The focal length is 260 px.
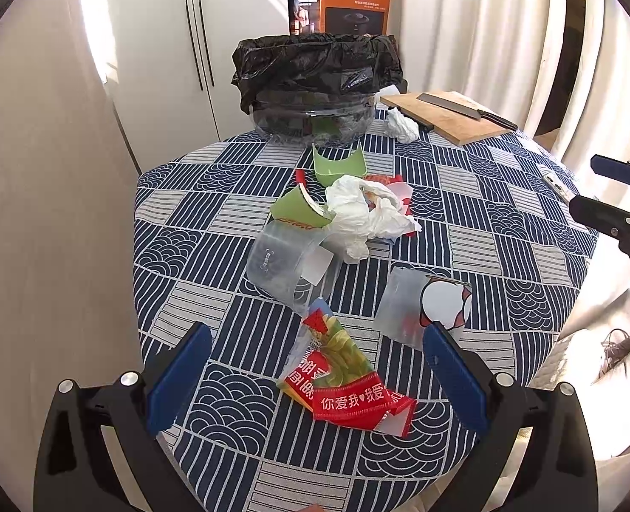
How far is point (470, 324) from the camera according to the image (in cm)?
22.9

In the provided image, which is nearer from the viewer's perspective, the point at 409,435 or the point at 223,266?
the point at 409,435

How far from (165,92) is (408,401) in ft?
4.855

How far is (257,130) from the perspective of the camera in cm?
43.4

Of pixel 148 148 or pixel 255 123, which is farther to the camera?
pixel 148 148

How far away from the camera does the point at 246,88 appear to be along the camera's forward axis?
32.8 centimetres

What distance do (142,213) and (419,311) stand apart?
1.278 feet

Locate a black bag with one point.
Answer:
[316, 89]

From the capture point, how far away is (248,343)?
0.227 m

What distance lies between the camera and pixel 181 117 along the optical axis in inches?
44.18

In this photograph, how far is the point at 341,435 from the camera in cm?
17.6

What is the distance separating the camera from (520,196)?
355mm

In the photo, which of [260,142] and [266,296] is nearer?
[266,296]

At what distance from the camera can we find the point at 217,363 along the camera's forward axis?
0.214m

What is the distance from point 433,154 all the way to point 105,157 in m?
1.022

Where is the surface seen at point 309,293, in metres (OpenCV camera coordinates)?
(-0.005, 0.037, 0.259)

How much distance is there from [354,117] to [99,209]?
28.03 inches

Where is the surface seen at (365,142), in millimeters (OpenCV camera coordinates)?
(92, -205, 437)

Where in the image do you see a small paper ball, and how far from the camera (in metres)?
(401, 125), 0.398 metres
